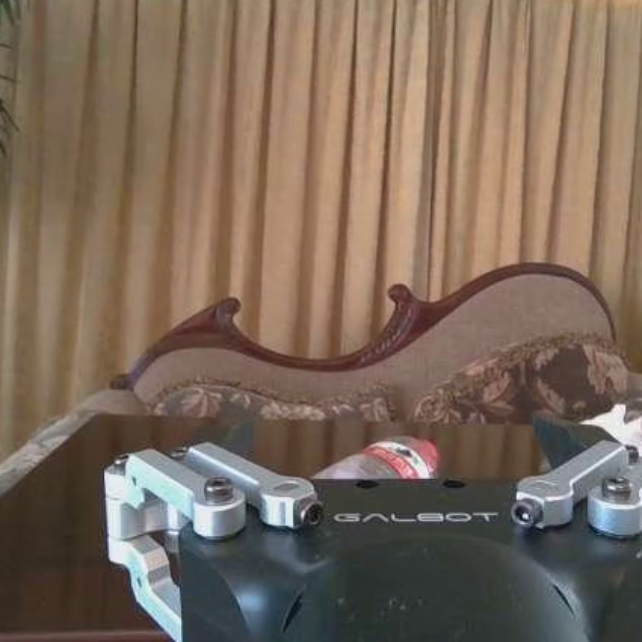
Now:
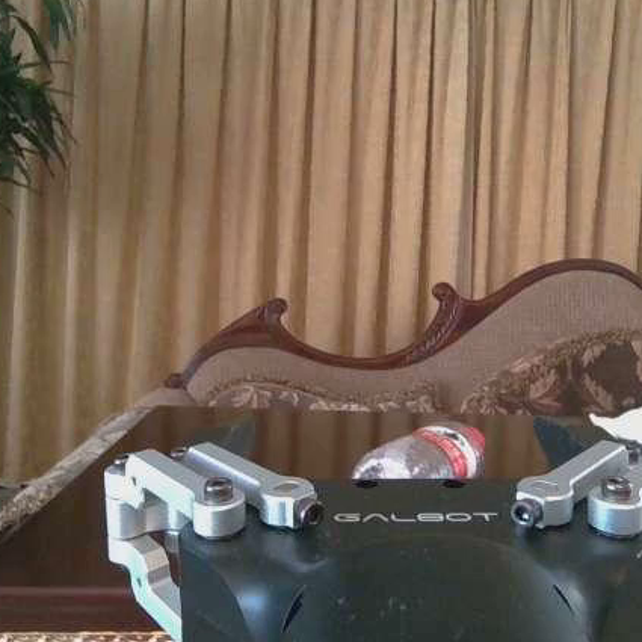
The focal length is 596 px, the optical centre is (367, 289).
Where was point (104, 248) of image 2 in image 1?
[48, 242]
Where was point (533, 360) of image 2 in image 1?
[488, 363]
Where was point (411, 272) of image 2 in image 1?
[367, 273]
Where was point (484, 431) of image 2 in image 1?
[437, 435]
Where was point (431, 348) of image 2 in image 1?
[386, 349]
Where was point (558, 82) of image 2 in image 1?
[515, 87]
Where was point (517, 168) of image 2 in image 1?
[474, 171]
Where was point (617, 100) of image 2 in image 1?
[572, 107]
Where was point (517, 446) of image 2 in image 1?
[469, 451]
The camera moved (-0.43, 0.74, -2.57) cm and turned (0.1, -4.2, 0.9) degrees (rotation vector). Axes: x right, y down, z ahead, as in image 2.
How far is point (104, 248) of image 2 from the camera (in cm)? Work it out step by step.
Same point in image 1: (48, 242)
Lens distortion: small
Corrected for the turn = (48, 242) rotated by (-0.1, 4.2, -0.9) degrees = (102, 249)
Shift in x = 102 − 104 = -2 px, too small to triangulate
Depth ≈ 243.0 cm
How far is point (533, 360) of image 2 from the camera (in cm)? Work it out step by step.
Same point in image 1: (488, 363)
Lens distortion: small
Corrected for the turn = (488, 363) rotated by (-0.1, 4.2, -0.9) degrees = (535, 363)
Shift in y = 363 − 360 = 3 px, too small to triangulate
Depth ≈ 182.3 cm
